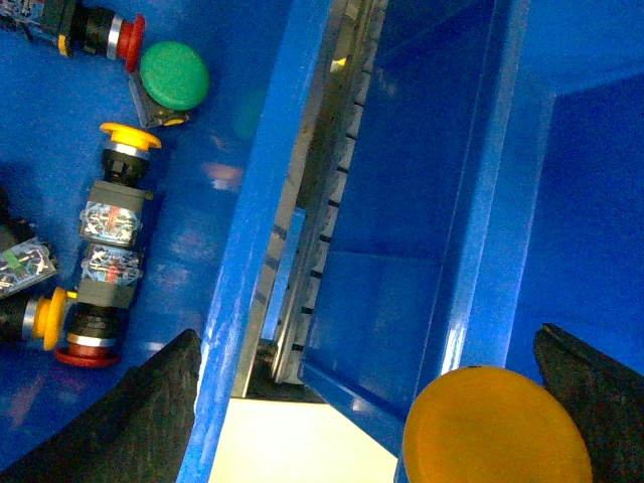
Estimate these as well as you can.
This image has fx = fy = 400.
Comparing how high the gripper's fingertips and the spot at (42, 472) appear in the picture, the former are higher.
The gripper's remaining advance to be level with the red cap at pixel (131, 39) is 19.2 cm.
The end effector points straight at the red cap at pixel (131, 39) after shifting 12.2 cm to the left and 5.8 cm up.
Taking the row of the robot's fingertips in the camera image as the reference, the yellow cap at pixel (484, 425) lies below it.
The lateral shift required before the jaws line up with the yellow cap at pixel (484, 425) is 2.4 cm to the right.
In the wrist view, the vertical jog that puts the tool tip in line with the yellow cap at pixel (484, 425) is 0.2 cm down.
